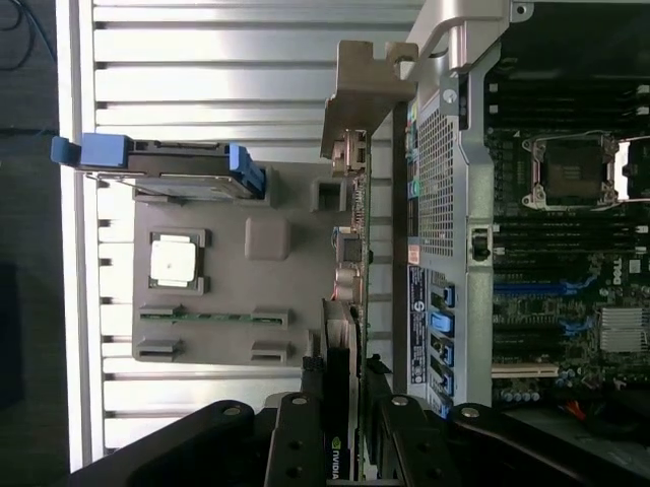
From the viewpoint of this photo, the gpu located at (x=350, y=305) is 6.0 inches away.
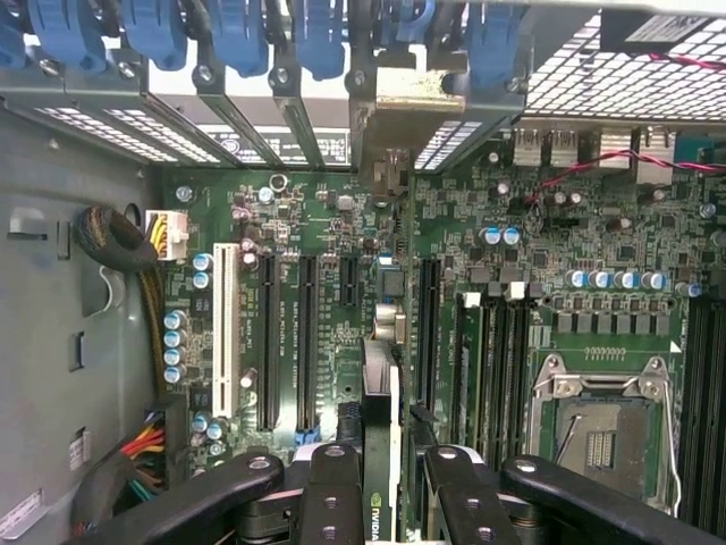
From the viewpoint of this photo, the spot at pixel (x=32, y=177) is 5.7 inches away.
